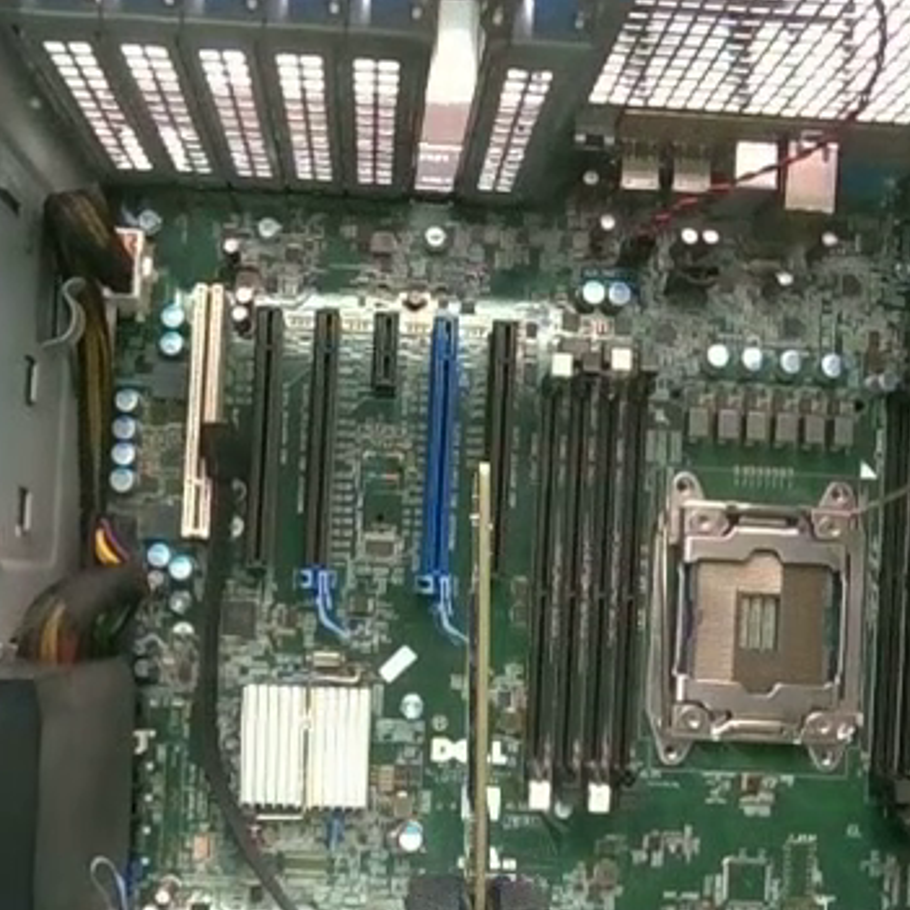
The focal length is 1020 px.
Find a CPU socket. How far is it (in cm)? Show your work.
Position in the image: (755, 595)
Endpoints: (752, 740), (760, 507)
Size in pixels = √((760 − 752)² + (740 − 507)²) = 233 px
Real size ≈ 8.2 cm
Depth = focal length × real size / size in pixels = 1020 × 8.2 / 233 = 35.9 cm
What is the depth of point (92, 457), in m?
0.35
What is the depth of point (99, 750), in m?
0.29
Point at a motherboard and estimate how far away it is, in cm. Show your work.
Position in the image: (693, 395)
Endpoints: (544, 896), (570, 199)
Size in pixels = √((570 − 544)² + (896 − 199)²) = 697 px
Real size ≈ 24.8 cm
Depth = focal length × real size / size in pixels = 1020 × 24.8 / 697 = 36.3 cm
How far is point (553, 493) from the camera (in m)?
0.36
